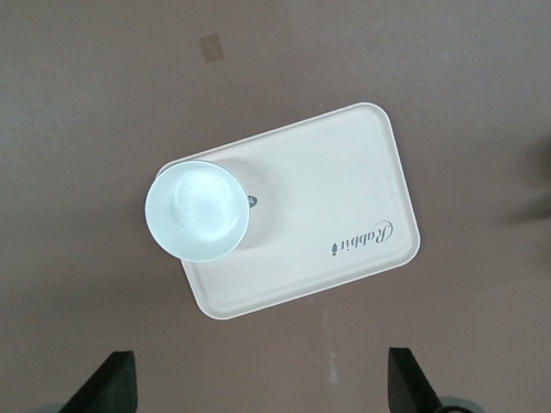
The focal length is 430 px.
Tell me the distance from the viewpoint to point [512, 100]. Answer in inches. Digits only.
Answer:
20.8
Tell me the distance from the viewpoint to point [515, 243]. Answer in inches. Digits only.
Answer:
22.3
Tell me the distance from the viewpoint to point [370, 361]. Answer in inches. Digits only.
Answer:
23.5
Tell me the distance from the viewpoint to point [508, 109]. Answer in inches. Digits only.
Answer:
20.8
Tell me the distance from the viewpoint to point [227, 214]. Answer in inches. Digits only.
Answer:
21.0
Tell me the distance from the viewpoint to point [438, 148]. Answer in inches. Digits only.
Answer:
21.2
